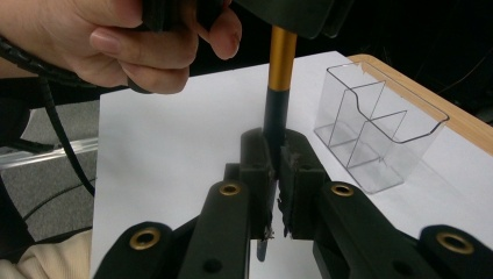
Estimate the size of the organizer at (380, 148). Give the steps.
Real size ≈ 13.2 cm
Edge pixels: (322, 97), (418, 161)
Apparent size = √((418 - 322)² + (161 - 97)²) = 115 px
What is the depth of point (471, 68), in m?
1.17
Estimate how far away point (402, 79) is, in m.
0.53
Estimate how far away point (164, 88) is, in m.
0.16
